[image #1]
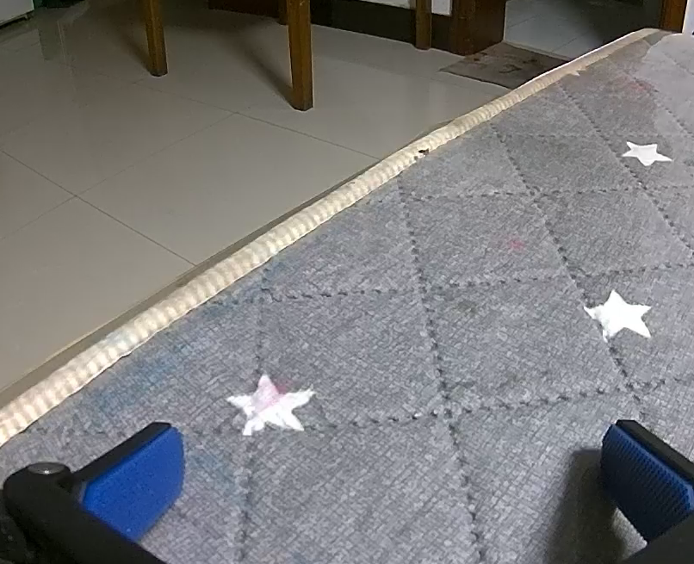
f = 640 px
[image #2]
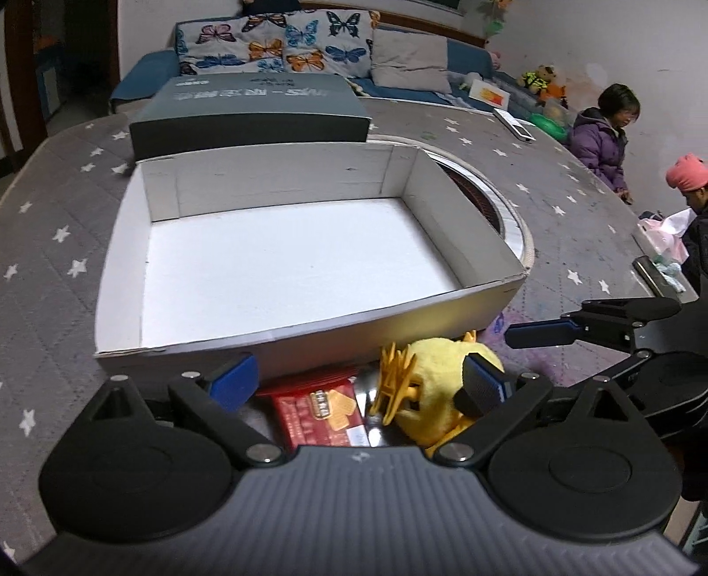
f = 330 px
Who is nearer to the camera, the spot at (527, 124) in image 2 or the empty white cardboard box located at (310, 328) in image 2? empty white cardboard box located at (310, 328) in image 2
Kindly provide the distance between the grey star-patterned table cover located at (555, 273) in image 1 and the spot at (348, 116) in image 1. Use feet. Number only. 5.7
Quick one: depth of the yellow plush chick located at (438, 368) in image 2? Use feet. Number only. 0.6
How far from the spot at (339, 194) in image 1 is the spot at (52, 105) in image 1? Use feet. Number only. 7.3
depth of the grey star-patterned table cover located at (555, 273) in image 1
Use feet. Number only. 0.7
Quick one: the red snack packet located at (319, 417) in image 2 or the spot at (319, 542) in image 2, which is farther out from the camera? red snack packet located at (319, 417) in image 2
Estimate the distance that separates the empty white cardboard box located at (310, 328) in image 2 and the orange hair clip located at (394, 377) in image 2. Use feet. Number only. 0.2
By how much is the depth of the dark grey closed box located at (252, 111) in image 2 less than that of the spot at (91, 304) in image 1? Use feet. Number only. 3.0
